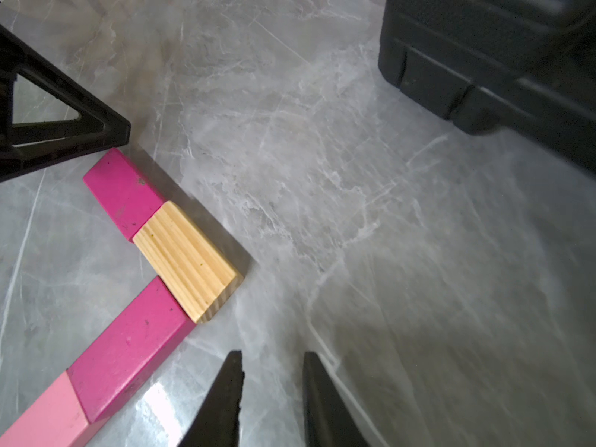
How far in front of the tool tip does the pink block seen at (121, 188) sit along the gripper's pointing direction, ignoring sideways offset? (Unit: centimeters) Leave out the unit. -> 8
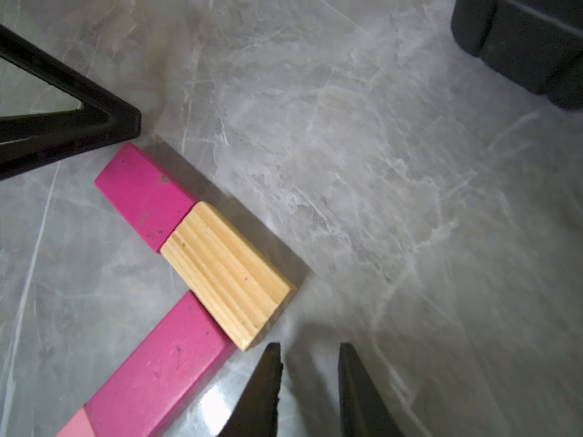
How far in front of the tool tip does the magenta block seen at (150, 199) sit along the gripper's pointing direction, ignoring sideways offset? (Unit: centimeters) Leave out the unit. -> 5
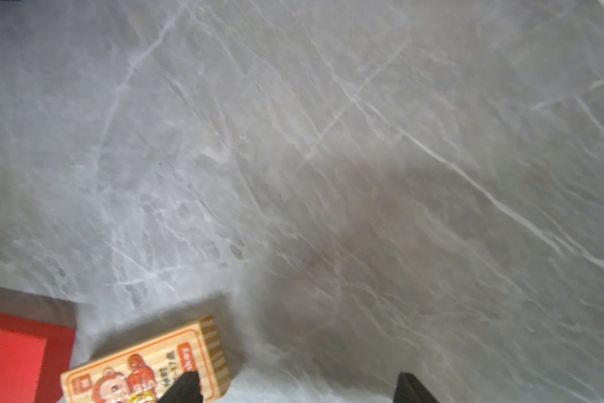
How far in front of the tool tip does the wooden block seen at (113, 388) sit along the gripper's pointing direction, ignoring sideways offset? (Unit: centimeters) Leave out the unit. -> 1
